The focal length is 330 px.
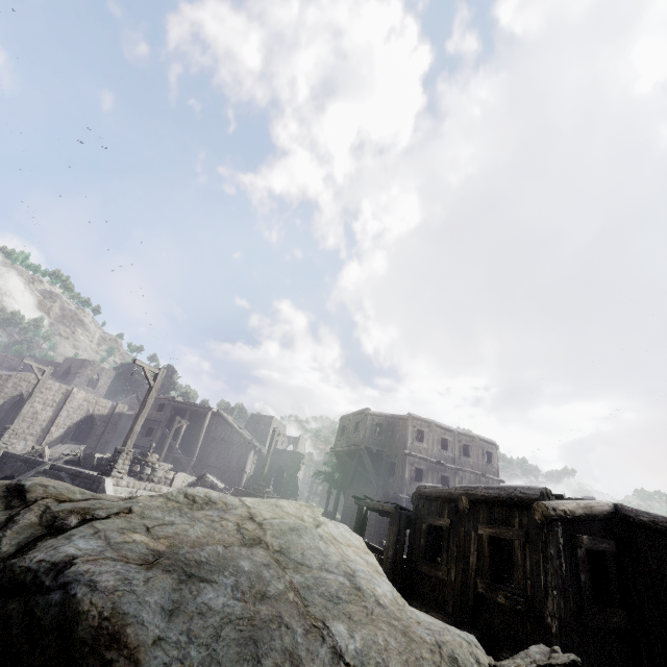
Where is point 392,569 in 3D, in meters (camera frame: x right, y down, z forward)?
(1.74, 6.98, 9.86)

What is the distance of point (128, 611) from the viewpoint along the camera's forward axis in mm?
2600

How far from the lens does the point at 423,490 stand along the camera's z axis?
34.8 feet

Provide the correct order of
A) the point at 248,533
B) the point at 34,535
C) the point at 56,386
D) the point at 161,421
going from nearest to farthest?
1. the point at 34,535
2. the point at 248,533
3. the point at 56,386
4. the point at 161,421

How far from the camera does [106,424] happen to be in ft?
122

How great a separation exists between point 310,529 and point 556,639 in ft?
16.6

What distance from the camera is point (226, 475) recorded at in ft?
119

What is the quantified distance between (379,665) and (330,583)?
1038 mm

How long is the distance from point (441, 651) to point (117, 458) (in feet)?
45.2

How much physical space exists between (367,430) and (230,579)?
75.6ft

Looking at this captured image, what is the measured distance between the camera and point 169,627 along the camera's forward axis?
2744 millimetres

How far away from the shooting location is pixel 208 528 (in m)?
4.34

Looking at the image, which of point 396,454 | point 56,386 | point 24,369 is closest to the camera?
point 396,454

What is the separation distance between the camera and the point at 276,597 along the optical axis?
361cm

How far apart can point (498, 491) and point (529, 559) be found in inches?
58.7

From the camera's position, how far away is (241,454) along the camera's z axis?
122 ft

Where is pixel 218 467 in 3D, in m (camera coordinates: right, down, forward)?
(-12.61, 14.67, 36.53)

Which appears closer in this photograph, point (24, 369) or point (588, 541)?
point (588, 541)

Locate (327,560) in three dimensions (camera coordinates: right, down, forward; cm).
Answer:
(-8, 326, 479)

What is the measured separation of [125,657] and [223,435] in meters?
38.8

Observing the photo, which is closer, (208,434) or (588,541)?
(588,541)

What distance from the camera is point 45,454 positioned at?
16.4 m
